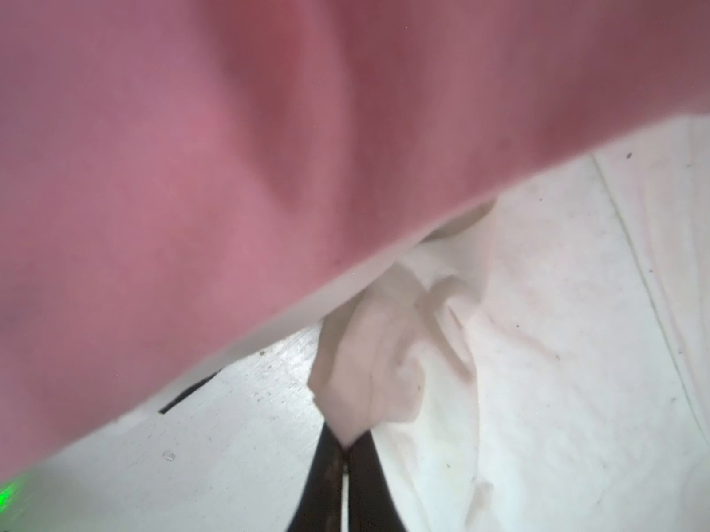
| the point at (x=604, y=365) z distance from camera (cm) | 16 |
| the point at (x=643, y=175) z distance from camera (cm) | 13 |
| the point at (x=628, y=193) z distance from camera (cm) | 13 |
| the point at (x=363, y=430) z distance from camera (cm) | 8 |
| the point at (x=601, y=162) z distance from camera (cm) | 12 |
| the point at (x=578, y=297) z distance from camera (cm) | 15 |
